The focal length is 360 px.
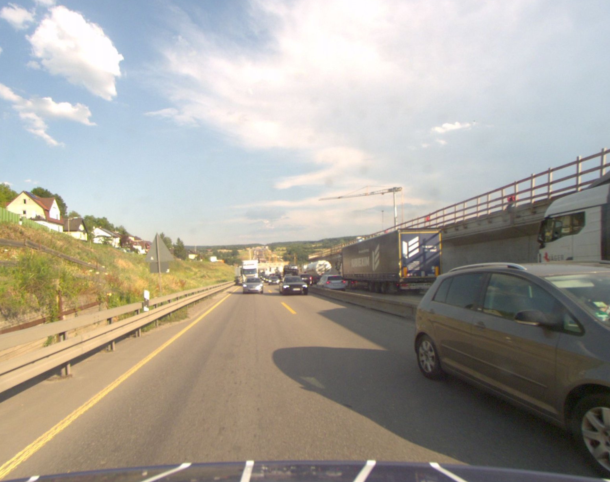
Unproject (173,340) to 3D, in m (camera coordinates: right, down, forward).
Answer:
(-3.55, 2.66, 8.92)

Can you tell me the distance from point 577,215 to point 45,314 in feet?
45.5

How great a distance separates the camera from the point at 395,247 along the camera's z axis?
23.0 metres

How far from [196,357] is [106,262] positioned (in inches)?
980

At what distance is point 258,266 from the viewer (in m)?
58.8

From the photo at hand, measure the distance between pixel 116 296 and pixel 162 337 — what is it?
16.9ft

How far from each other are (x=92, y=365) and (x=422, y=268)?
19.2 metres

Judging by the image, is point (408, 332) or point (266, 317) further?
point (266, 317)

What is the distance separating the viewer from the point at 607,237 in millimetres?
10202

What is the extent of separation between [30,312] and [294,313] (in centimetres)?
996

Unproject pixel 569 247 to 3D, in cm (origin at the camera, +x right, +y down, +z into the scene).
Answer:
(711, 27, 1119)

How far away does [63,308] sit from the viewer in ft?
27.2

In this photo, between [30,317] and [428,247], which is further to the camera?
[428,247]

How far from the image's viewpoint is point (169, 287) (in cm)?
2299

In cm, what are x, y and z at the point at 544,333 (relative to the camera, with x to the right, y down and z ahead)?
(231, 94, 386)

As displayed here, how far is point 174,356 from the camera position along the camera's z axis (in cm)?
709

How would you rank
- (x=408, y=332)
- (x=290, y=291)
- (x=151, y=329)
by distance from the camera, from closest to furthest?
(x=408, y=332) → (x=151, y=329) → (x=290, y=291)

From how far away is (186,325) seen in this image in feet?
38.2

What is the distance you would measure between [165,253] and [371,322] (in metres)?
7.80

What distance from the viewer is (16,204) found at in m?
70.6

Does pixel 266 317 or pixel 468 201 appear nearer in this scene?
pixel 266 317

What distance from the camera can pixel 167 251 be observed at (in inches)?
505

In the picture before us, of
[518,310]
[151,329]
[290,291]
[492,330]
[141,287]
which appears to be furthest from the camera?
[290,291]
